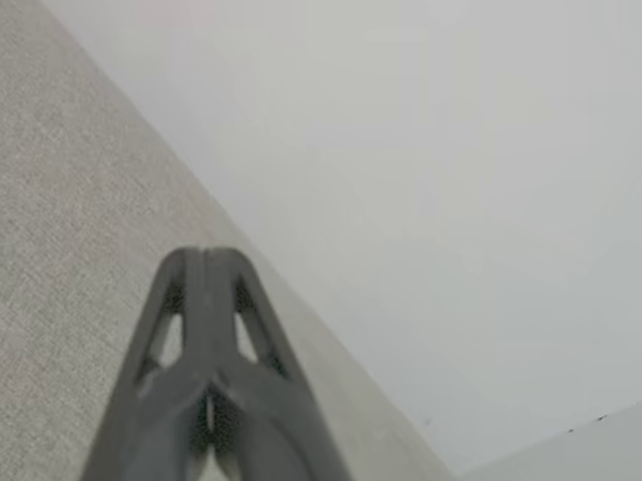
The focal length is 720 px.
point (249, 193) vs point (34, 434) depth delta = 46.7 centimetres
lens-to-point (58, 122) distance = 34.8 centimetres
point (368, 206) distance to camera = 71.4 centimetres
